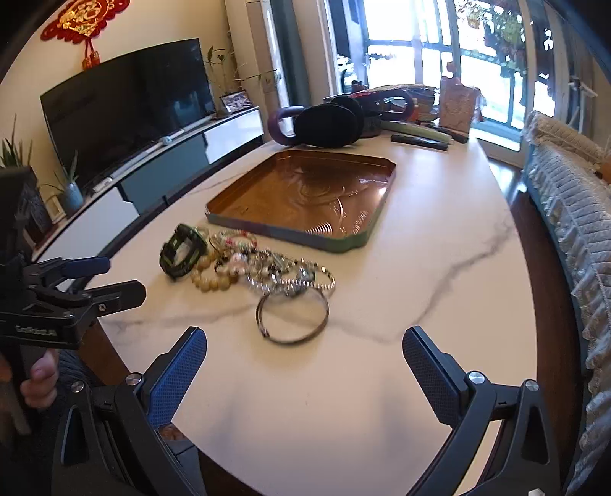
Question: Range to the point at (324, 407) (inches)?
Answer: 5.6 in

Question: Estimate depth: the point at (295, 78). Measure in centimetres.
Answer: 164.9 cm

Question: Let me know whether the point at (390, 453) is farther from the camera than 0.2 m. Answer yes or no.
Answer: no

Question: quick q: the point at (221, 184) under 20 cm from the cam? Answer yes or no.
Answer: no

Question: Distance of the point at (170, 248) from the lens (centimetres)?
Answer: 26.8 cm

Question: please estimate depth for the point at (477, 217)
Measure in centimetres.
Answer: 26.4 cm

